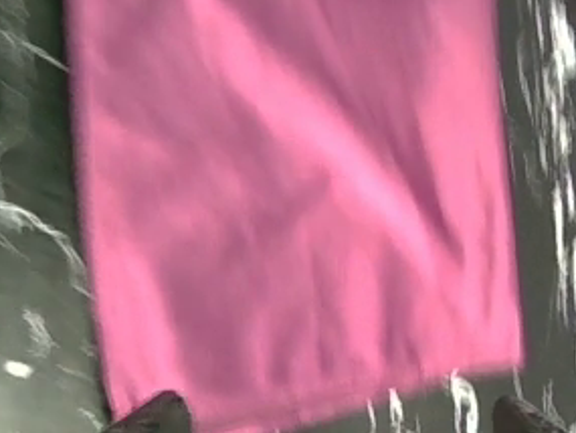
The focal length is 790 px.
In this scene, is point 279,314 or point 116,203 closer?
point 116,203

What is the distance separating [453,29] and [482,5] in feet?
0.10

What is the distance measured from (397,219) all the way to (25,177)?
0.19 meters

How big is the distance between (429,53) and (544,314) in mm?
180

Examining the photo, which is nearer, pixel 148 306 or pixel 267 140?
pixel 148 306

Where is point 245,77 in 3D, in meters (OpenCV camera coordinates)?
(-0.019, -0.062, 0.374)

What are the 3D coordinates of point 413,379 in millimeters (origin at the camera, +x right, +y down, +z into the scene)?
(68, 88, 416)

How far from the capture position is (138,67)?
344mm

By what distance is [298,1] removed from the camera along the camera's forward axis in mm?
397

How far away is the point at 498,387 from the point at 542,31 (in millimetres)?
230

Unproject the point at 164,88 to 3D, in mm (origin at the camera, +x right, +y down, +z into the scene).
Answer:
(-52, -53, 350)

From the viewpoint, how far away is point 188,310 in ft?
1.13

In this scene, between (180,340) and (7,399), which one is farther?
(180,340)

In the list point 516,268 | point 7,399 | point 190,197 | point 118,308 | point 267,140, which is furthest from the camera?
point 516,268

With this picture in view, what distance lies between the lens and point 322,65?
1.315 feet

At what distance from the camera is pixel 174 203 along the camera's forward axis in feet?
1.14

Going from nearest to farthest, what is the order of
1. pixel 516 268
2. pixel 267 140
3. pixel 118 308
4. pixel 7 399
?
pixel 7 399
pixel 118 308
pixel 267 140
pixel 516 268

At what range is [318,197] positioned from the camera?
15.33 inches

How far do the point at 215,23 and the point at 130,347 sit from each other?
0.489 feet

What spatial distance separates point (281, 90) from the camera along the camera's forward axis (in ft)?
1.26

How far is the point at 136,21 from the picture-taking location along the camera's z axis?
34.7 cm

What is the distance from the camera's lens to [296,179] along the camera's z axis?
15.11 inches
